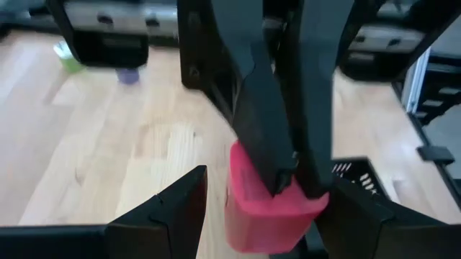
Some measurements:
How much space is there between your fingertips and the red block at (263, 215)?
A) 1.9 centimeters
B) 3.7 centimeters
B)
